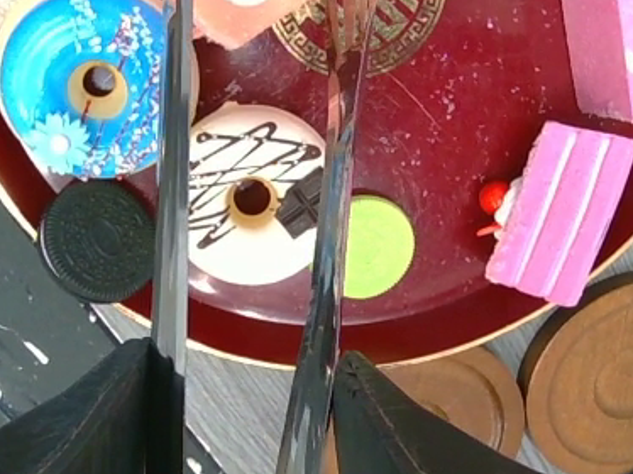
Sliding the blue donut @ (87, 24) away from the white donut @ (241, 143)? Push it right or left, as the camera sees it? left
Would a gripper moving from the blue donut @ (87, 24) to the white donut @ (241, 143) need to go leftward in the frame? no
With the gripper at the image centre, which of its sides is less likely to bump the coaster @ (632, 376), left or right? left
